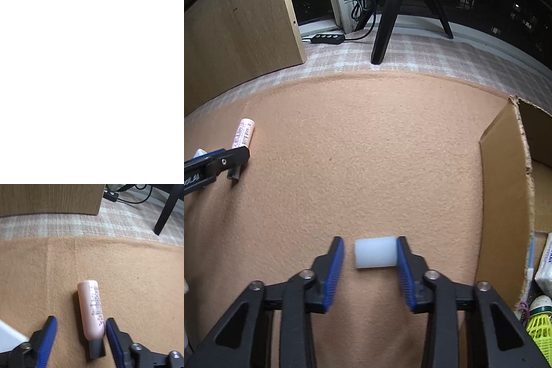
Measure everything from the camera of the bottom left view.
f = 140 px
Find the true width of the pink tube at (91,310).
A. 0.020 m
B. 0.036 m
C. 0.067 m
A. 0.020 m
the depth at the pink tube at (91,310)?
A. 0.116 m
B. 1.222 m
C. 0.254 m
D. 0.557 m
A. 0.116 m
